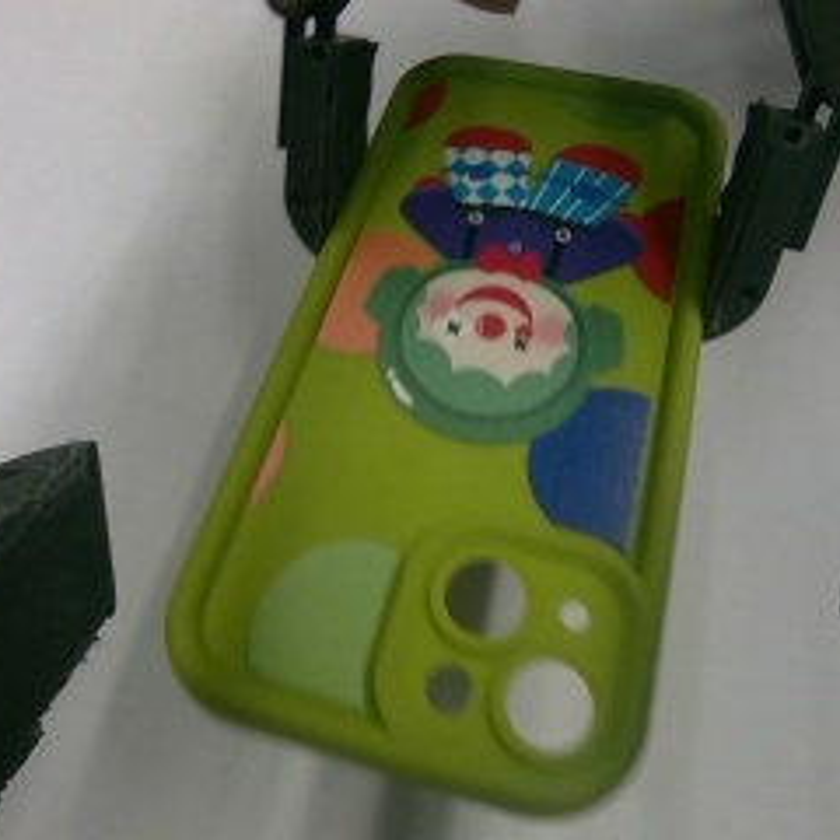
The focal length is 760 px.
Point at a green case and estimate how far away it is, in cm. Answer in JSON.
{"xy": [421, 589], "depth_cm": 12.0}
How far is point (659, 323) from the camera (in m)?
0.14
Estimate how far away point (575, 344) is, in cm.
14.2
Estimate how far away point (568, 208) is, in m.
0.16
